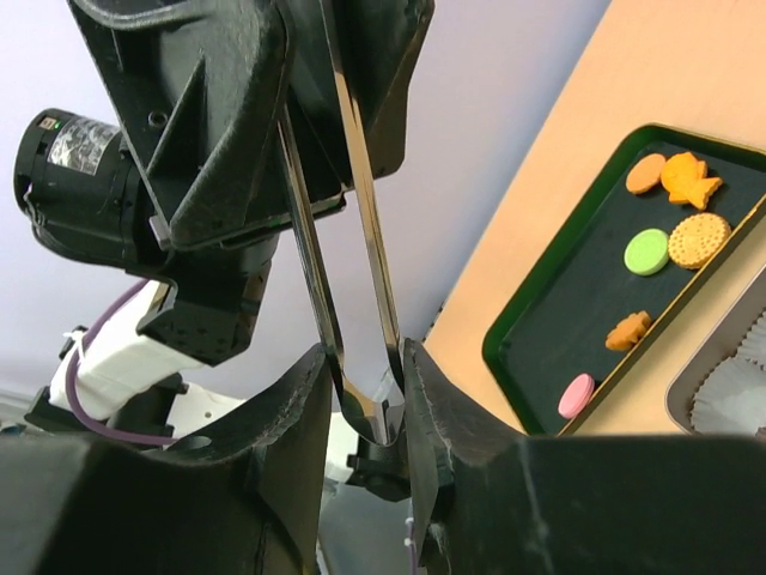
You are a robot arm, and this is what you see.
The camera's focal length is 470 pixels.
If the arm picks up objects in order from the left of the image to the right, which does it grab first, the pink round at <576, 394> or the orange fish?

the pink round

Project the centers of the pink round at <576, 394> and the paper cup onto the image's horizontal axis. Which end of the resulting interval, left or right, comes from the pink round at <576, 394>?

left

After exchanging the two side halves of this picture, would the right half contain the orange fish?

no

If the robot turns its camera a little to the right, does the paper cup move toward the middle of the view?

yes

